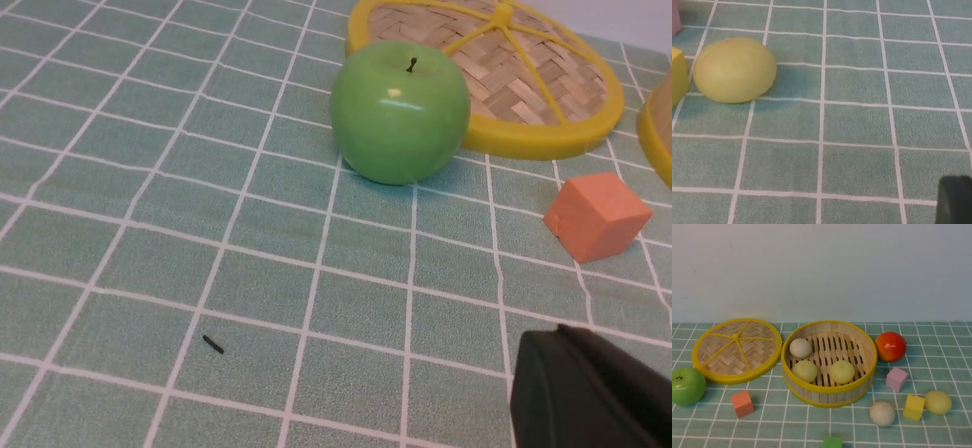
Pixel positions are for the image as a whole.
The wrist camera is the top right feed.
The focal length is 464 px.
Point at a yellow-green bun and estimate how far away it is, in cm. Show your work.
Pixel: (734, 69)
Endpoints: (692, 73), (776, 67)
Span in pixels = sqrt((776 - 692)^2 + (73 - 67)^2) = 84 px
Physical span: about 5.6 cm
Distance = focal length * physical span / span in pixels = 464 * 5.6 / 84 = 30.9 cm
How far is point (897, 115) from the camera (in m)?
0.325
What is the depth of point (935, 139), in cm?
31.0
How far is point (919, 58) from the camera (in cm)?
37.7
